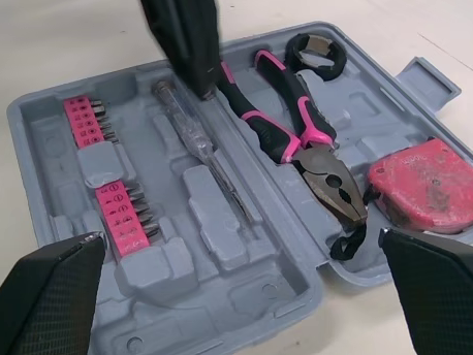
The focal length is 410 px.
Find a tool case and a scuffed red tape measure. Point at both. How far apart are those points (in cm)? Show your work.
Tool case: at (182, 298), depth ≈ 19.7 cm
Scuffed red tape measure: at (430, 190), depth ≈ 22.6 cm
Difference in the image plane ≈ 14.5 cm
Depth difference = 22.6 - 19.7 = 2.9 cm
Straight-line distance = √(difference in the image plane² + depth difference²) = √(14.5² + 2.9²) = 14.8 cm
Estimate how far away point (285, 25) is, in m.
0.344
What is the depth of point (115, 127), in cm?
26.2
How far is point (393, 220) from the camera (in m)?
0.229
